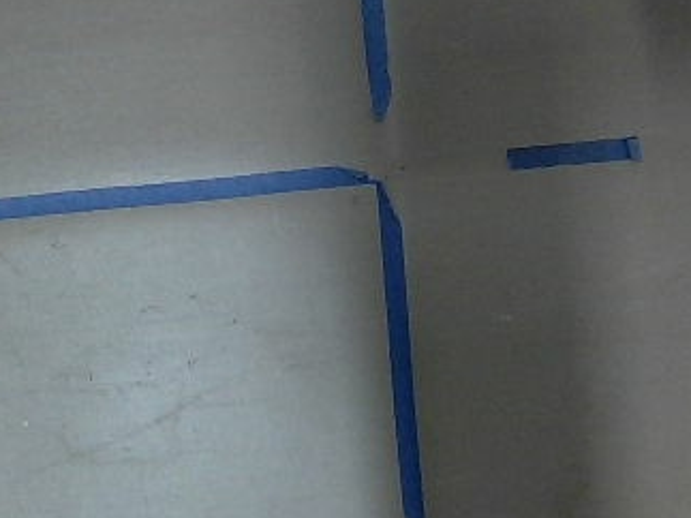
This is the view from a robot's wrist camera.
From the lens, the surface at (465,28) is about 45.0 cm away.
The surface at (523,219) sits 47.1 cm from the camera.
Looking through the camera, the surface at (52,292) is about 47.2 cm away.
